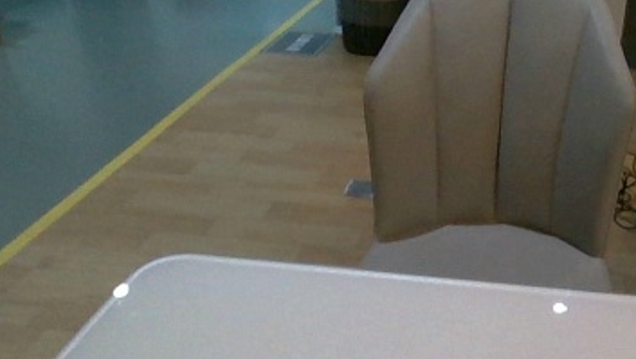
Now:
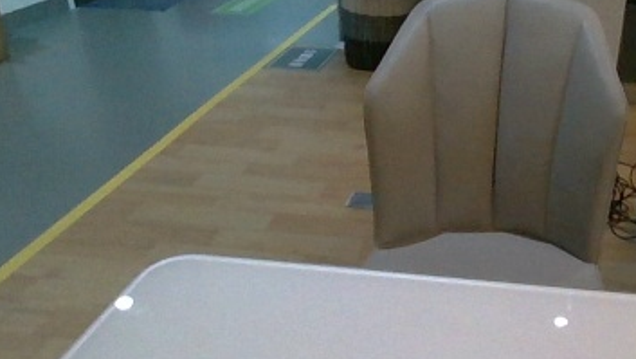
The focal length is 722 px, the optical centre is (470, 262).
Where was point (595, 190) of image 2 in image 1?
[602, 182]
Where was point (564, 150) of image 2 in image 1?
[570, 141]
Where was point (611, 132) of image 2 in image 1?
[620, 123]
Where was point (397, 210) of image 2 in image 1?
[398, 202]
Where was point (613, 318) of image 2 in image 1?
[628, 323]
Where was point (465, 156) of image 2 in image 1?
[468, 146]
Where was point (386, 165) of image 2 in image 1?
[387, 156]
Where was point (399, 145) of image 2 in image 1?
[400, 135]
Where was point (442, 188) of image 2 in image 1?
[444, 179]
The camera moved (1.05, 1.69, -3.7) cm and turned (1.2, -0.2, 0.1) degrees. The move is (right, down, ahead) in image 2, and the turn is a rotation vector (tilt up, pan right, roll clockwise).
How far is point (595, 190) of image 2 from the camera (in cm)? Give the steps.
In image 1: (602, 182)
Lens distortion: small
With the camera's turn undone = (602, 182) rotated by (-1.2, 0.2, -0.1) degrees = (604, 197)
Disparity in x = 604 - 595 = 9 px, too small to triangulate
Estimated depth ≈ 131.8 cm
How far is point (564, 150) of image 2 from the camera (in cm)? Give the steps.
In image 1: (570, 141)
Lens distortion: small
With the camera's turn undone = (570, 141) rotated by (-1.2, 0.2, -0.1) degrees = (572, 156)
Disparity in x = 572 - 564 = 8 px, too small to triangulate
Estimated depth ≈ 135.7 cm
